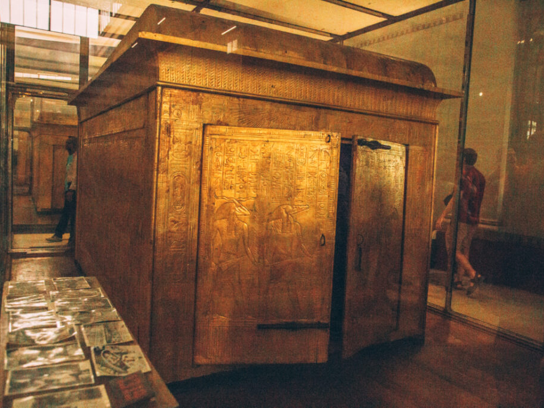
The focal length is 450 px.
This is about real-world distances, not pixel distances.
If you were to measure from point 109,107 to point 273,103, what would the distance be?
179 cm

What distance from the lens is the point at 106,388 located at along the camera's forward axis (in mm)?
1591

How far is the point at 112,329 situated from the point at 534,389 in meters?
3.23

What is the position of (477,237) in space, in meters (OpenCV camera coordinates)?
(2.27, 0.37, 4.88)

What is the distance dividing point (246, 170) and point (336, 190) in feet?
2.37

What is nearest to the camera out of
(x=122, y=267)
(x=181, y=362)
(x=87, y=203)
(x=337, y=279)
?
(x=181, y=362)

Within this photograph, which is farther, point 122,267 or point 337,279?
point 337,279

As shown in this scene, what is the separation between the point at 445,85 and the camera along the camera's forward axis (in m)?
4.96

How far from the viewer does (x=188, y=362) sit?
10.3 feet

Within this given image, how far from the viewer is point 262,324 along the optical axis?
3.30m

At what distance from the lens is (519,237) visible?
177 inches

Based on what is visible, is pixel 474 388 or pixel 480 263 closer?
pixel 474 388

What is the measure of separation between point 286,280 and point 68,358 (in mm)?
1824

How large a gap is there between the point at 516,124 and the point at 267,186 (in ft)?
9.28

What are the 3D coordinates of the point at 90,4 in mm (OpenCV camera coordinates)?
(-1247, -1368, 3095)

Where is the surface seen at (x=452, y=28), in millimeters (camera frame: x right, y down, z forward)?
(1935, -1880, 4750)

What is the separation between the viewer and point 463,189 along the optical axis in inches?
195

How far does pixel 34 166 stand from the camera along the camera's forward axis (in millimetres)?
6700

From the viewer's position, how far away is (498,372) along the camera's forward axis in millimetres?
3699

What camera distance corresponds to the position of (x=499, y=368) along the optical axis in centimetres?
378

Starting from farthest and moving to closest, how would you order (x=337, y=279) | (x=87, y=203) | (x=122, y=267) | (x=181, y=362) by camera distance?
(x=87, y=203) > (x=337, y=279) > (x=122, y=267) > (x=181, y=362)

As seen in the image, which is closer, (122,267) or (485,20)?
(122,267)

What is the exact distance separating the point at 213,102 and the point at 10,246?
174 inches
